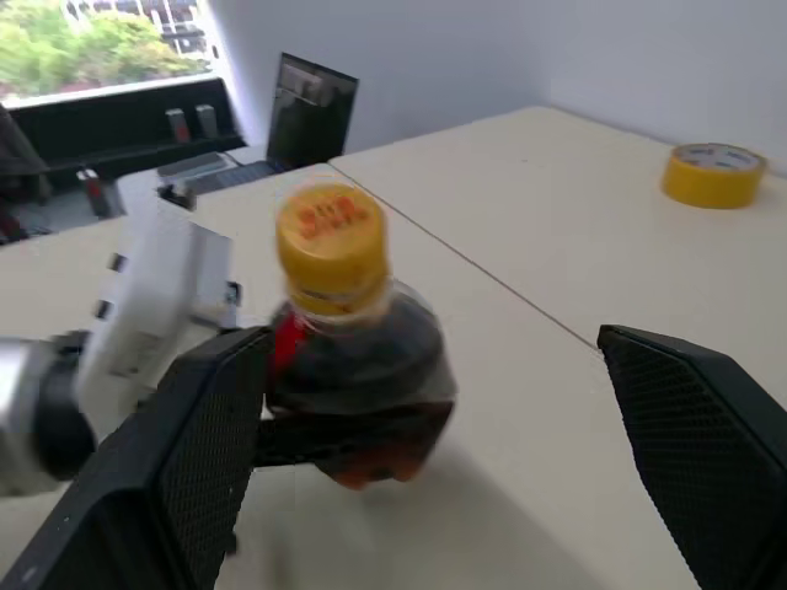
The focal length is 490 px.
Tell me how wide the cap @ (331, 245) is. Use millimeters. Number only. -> 27
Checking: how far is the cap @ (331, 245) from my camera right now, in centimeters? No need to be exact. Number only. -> 12
